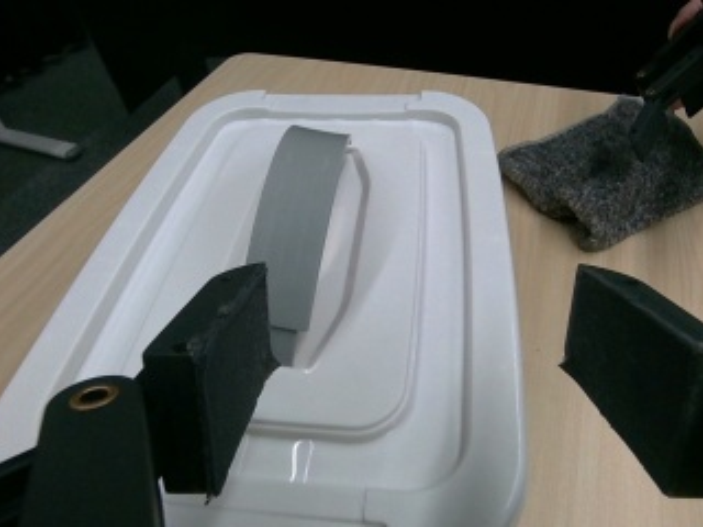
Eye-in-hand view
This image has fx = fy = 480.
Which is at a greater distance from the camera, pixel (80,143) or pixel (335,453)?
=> pixel (80,143)
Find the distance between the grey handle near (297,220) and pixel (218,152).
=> 117 millimeters
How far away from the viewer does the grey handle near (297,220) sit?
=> 165 millimeters
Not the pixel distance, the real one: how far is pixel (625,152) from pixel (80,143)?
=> 1877 millimeters
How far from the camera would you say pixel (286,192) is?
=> 167 millimeters
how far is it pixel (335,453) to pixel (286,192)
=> 87 millimeters
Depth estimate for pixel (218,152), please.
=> 259 millimeters
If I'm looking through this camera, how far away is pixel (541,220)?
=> 381 millimeters
